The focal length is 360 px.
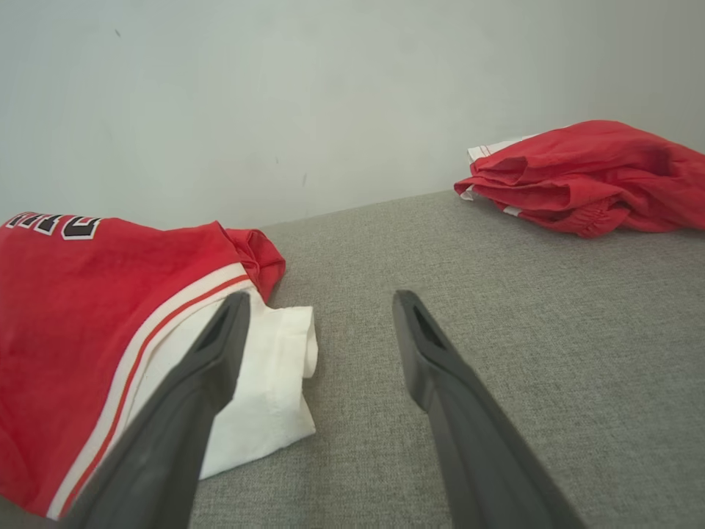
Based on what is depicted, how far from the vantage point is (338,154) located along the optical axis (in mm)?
493

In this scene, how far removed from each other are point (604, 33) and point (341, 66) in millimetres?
307

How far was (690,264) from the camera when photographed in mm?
209

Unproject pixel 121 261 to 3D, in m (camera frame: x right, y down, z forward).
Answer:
(-0.130, -0.002, 0.194)

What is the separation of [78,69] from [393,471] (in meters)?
0.577

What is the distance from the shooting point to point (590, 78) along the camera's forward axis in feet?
1.455

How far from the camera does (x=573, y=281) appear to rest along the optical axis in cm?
21.3

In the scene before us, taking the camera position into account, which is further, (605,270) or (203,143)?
(203,143)

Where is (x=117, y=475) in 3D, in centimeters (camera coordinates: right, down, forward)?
(-3.8, 3.4, 5.5)

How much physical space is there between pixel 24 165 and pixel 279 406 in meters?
0.610

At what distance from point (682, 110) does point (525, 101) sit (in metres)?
0.204

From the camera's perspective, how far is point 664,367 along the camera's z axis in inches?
6.32

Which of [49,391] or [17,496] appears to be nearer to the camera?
[17,496]

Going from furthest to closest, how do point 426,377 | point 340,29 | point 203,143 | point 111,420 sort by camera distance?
point 203,143
point 340,29
point 111,420
point 426,377

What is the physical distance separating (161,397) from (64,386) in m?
0.157

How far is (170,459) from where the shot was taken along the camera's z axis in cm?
6.0

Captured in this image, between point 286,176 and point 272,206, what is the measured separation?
0.168ft

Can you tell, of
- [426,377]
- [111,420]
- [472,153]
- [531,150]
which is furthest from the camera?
[472,153]

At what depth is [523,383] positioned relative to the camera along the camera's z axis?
0.166m

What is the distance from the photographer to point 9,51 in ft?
1.382

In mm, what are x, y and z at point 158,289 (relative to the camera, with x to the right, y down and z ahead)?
(-107, 14, 193)

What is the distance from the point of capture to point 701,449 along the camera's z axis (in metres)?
0.132

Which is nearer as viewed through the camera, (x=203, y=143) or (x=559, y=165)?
(x=559, y=165)
